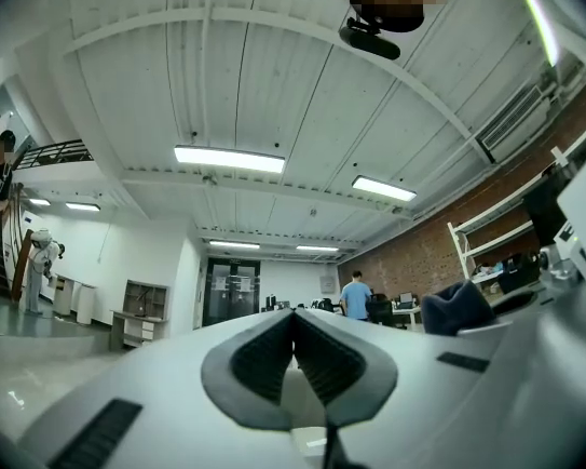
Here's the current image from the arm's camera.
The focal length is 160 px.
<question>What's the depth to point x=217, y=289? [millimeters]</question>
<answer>approx. 4591mm</answer>
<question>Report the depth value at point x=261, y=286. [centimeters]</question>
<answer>approx. 467.7cm</answer>
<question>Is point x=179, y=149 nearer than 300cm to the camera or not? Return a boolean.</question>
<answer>true</answer>
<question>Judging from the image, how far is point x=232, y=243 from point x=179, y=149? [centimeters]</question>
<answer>approx. 252.0cm</answer>
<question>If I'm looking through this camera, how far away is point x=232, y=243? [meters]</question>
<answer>approx. 3.579m</answer>
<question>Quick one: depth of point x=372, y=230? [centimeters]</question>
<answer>approx. 429.9cm</answer>
